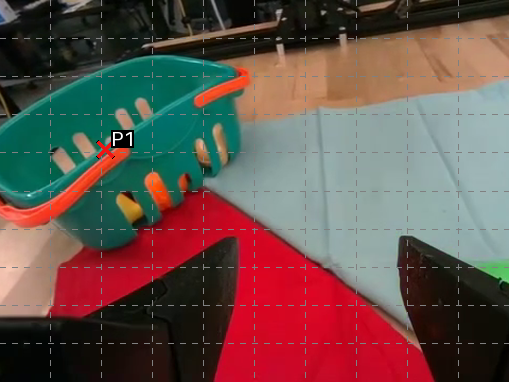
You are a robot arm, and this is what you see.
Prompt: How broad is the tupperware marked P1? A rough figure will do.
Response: 23 centimeters

